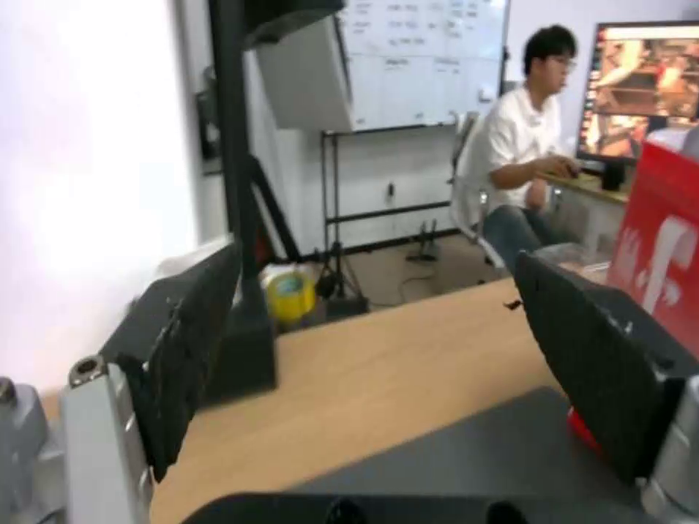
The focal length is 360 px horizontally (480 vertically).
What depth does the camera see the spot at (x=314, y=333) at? 65.3 cm
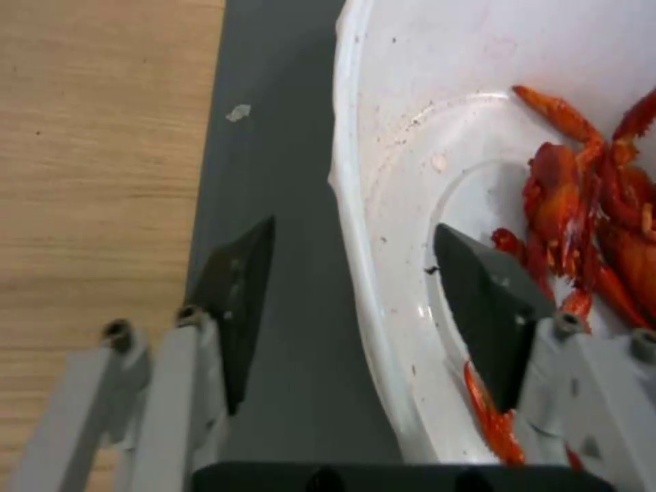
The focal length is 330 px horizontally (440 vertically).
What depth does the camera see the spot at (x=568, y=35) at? 18.4 cm
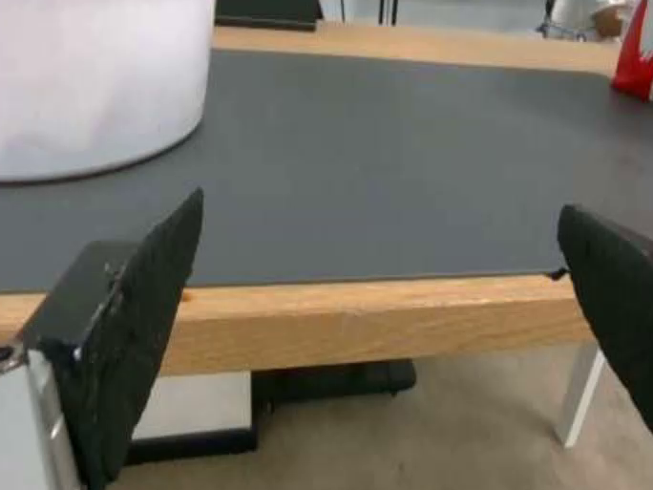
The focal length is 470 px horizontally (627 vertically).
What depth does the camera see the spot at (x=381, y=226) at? 27.6 cm
